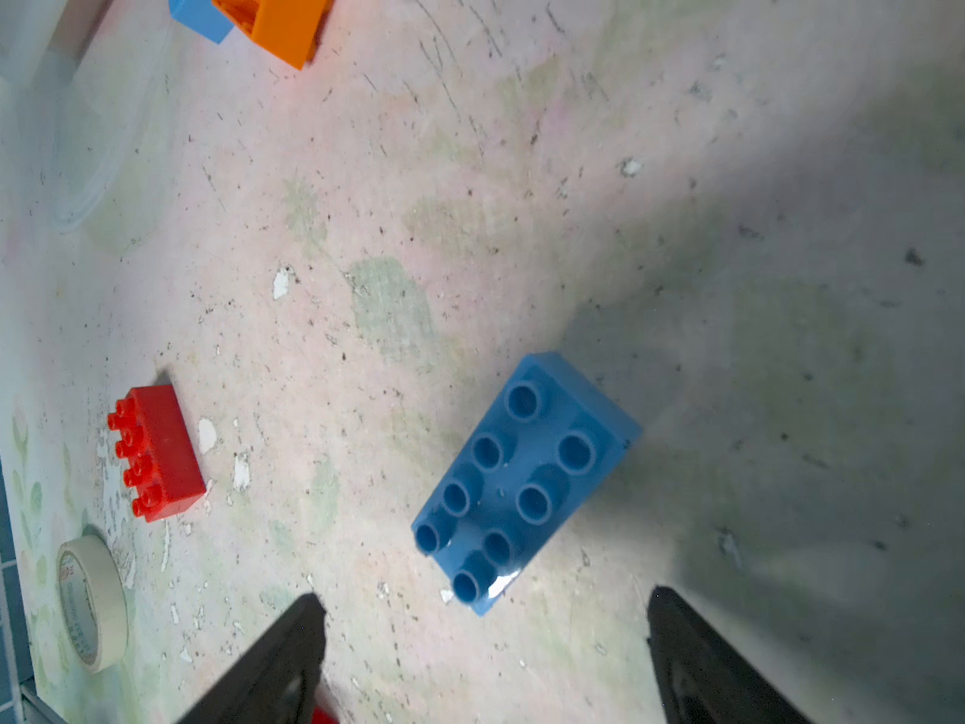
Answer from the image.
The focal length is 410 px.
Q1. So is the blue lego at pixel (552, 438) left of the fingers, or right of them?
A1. right

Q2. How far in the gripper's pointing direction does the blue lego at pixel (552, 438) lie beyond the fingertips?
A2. 1.7 cm

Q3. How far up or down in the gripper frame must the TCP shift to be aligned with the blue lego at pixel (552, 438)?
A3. up by 3.2 cm

